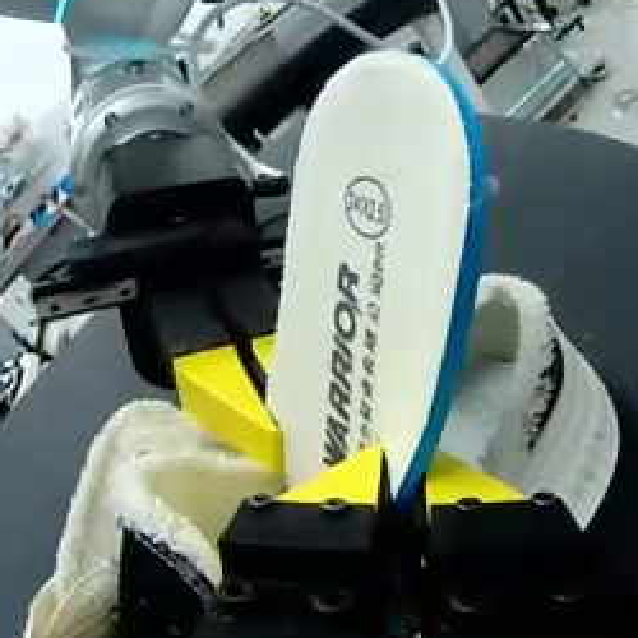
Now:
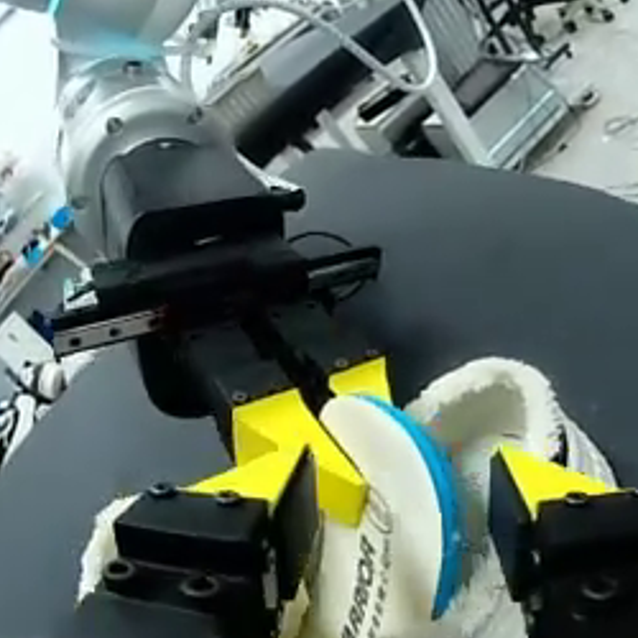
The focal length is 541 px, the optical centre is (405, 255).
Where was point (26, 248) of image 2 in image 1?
[34, 212]
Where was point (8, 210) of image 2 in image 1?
[17, 175]
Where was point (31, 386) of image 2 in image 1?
[36, 345]
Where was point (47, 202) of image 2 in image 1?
[54, 169]
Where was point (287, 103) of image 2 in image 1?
[296, 67]
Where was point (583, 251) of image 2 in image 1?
[582, 188]
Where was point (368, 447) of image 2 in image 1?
moved
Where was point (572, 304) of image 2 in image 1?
[571, 237]
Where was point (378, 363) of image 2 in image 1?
moved
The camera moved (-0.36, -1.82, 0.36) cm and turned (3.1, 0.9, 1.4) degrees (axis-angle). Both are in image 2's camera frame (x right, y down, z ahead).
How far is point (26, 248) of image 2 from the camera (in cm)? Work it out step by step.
Same point in image 1: (34, 212)
Lens distortion: too large to triangulate
Depth: about 375.1 cm
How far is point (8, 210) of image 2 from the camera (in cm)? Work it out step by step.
Same point in image 1: (17, 175)
Lens distortion: too large to triangulate
Depth: about 374.2 cm
